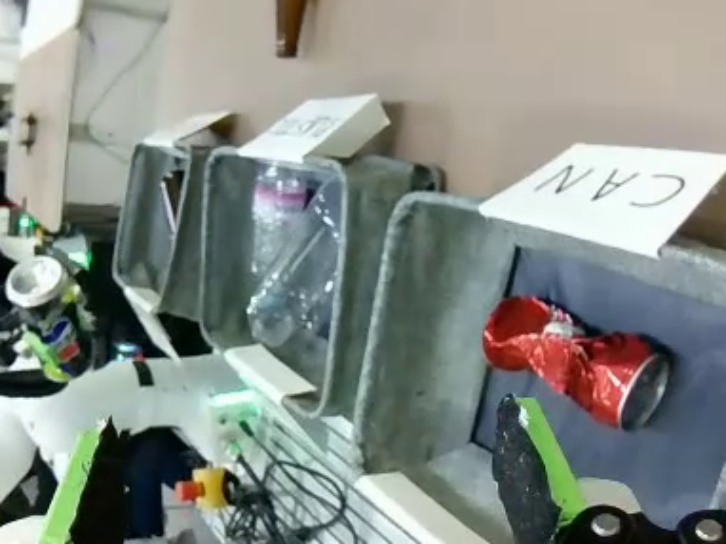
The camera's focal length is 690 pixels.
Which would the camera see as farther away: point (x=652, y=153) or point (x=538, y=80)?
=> Point (x=538, y=80).
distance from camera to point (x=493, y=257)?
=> Approximately 47.7 cm.
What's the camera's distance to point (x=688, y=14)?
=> Approximately 38.4 cm.
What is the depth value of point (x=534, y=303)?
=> Approximately 44.5 cm.
